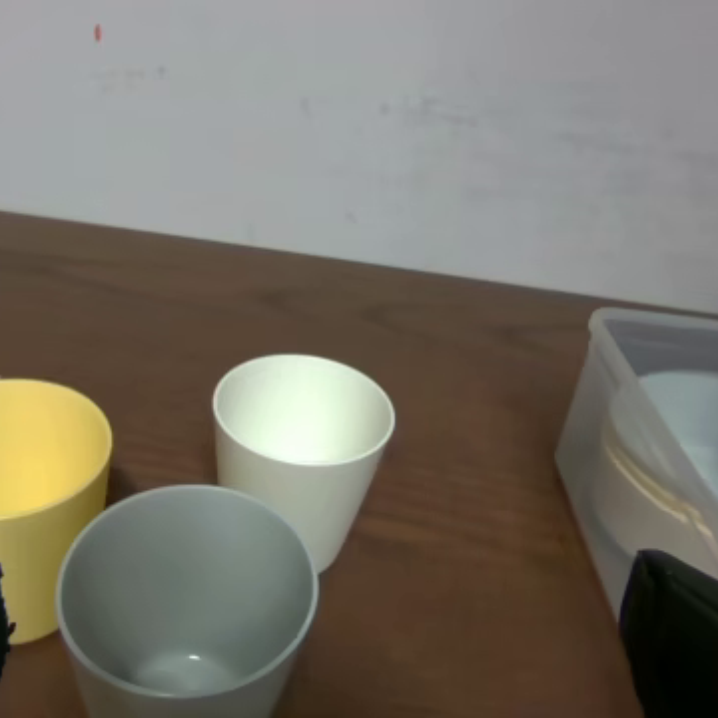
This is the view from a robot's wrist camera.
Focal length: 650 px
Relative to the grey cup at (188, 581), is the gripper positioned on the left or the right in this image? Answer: right
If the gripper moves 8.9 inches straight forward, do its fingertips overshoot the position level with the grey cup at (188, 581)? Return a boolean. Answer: true
